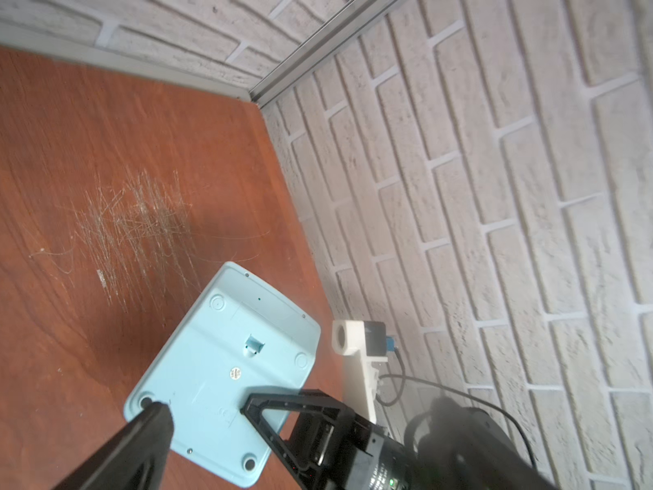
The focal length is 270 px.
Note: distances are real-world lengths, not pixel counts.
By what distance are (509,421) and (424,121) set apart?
0.500 meters

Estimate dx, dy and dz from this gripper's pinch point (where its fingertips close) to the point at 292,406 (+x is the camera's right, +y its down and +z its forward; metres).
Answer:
(-0.020, 0.070, 0.124)

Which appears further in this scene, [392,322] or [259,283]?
[392,322]

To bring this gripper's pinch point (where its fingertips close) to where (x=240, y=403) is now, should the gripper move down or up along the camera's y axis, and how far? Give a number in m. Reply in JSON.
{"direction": "down", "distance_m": 0.054}

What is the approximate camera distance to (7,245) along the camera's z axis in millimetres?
191

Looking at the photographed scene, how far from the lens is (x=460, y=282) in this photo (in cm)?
48.0

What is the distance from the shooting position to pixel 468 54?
398mm

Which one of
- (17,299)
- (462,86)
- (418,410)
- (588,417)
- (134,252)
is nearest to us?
(17,299)

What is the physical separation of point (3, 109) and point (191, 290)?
21.5 centimetres

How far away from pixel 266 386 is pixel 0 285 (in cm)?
21.1

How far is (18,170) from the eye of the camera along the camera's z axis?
20.6 centimetres

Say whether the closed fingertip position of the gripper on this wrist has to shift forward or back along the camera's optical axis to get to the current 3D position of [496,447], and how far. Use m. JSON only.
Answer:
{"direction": "back", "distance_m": 0.021}

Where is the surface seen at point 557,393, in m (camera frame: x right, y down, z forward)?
(0.359, 0.219, 0.457)

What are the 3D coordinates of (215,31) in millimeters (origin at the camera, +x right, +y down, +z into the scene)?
(-149, -265, 360)

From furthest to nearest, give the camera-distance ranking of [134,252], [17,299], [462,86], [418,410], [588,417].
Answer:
[418,410] → [588,417] → [462,86] → [134,252] → [17,299]

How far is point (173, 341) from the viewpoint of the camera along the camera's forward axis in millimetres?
178

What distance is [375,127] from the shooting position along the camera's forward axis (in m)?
0.474

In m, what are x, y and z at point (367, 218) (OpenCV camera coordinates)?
(0.073, -0.045, 0.522)

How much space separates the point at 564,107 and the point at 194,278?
495 millimetres

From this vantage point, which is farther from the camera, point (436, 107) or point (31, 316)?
point (436, 107)

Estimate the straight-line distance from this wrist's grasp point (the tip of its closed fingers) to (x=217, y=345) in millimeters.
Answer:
119

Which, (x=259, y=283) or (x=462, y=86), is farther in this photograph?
(x=462, y=86)

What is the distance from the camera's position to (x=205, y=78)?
1.368 ft

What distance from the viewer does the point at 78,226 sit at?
0.231m

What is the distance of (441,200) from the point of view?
0.460 m

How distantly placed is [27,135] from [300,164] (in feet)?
1.304

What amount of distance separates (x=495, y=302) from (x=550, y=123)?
0.246m
